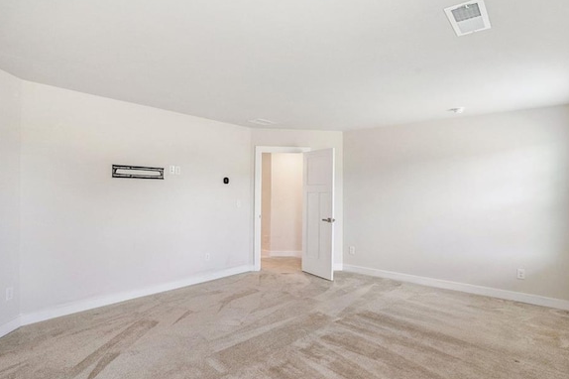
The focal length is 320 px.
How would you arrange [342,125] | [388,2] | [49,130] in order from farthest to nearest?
1. [342,125]
2. [49,130]
3. [388,2]

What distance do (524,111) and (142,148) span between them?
4.84 m

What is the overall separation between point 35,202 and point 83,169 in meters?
0.56

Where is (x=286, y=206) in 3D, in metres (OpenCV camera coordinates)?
(0.06, 0.37, 7.03)

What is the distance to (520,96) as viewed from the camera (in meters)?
3.41

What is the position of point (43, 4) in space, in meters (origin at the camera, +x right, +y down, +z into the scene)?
(-1.39, -1.06, 1.89)

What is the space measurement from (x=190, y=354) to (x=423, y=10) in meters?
2.98

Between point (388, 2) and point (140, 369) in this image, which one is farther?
point (140, 369)

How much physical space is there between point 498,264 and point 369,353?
2.55 metres

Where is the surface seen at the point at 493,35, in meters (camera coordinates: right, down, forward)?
(1.38, -1.02, 2.09)

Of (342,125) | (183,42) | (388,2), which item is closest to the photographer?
(388,2)

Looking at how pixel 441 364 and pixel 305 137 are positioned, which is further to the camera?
pixel 305 137

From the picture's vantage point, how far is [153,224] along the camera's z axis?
430cm

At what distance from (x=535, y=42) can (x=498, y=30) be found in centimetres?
40

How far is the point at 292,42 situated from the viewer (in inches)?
89.1

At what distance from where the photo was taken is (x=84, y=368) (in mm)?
2512

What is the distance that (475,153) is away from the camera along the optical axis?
4.30m

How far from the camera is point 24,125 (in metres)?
3.26

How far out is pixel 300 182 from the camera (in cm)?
702

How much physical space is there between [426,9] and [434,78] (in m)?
1.24

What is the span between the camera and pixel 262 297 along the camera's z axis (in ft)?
13.5

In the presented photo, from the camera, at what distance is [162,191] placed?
173 inches

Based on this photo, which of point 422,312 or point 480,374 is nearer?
point 480,374
